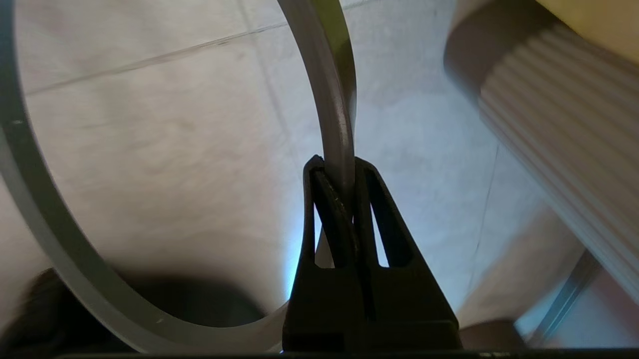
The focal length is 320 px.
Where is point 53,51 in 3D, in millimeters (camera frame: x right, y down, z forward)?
(-277, -135, 332)

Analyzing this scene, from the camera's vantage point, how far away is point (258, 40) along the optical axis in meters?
0.35

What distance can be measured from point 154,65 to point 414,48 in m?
0.30

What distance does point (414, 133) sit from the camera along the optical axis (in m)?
0.47

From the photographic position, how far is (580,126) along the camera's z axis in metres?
0.21

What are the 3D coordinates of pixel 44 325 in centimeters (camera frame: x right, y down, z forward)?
(-39.0, 20.7, 45.3)

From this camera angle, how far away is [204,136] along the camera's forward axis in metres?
0.42

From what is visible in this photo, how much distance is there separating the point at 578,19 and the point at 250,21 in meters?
0.29

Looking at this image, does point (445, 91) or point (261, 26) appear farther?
point (445, 91)

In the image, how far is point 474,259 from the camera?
720 mm

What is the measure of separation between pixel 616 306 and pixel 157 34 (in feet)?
3.34

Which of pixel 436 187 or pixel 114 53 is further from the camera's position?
pixel 436 187

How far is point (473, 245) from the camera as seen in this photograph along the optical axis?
2.227ft

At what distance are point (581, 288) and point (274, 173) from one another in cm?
85.3

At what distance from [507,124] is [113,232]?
576 millimetres

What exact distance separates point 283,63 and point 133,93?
0.586ft

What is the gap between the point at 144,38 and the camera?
1.098ft

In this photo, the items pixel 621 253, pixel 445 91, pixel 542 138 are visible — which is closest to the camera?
pixel 621 253

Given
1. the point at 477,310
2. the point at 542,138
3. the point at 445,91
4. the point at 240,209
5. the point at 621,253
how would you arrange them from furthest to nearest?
1. the point at 477,310
2. the point at 240,209
3. the point at 445,91
4. the point at 542,138
5. the point at 621,253

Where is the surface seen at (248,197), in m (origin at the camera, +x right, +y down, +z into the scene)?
(-0.110, 0.027, 0.508)

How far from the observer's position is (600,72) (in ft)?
0.70

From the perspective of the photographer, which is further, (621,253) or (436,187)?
(436,187)

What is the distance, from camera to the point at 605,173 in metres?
0.19
